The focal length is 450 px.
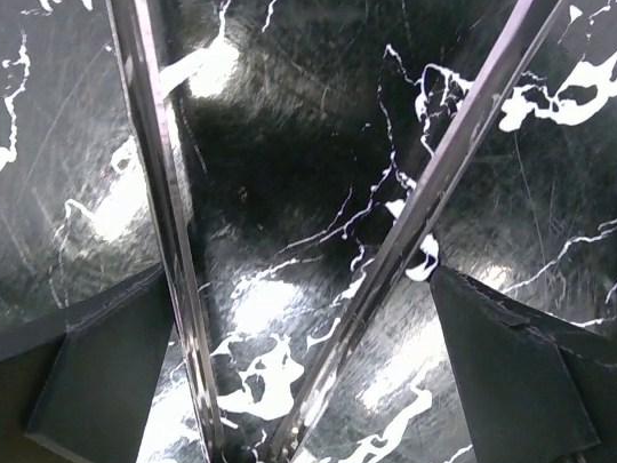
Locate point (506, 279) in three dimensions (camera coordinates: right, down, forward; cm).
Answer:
(6.9, 1.7, 15.5)

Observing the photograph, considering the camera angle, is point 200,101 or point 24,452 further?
point 200,101

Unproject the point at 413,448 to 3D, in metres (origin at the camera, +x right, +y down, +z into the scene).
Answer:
(0.043, 0.089, 0.184)

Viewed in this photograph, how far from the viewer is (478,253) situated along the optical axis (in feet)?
0.496

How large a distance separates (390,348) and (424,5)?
11.5 centimetres

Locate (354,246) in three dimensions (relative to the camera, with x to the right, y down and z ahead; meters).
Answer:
(0.016, 0.005, 0.151)

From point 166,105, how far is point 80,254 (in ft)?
0.200

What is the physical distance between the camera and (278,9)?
0.407 feet

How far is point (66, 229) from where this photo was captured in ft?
0.491

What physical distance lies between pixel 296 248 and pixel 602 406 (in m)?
0.100

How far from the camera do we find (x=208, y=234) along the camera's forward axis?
0.150 meters

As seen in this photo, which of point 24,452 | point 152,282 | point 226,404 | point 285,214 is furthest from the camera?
point 226,404

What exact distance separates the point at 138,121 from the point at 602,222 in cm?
15.4

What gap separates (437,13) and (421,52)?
0.036 ft

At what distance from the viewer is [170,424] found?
0.593 ft

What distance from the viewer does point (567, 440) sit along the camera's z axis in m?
0.075

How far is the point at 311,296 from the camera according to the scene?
15.8 cm

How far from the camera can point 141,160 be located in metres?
0.141

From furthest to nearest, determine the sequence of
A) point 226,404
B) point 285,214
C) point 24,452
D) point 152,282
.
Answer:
point 226,404, point 285,214, point 152,282, point 24,452

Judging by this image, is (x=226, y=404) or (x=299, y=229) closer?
(x=299, y=229)

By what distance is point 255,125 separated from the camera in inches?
5.36

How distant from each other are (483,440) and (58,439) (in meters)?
0.095
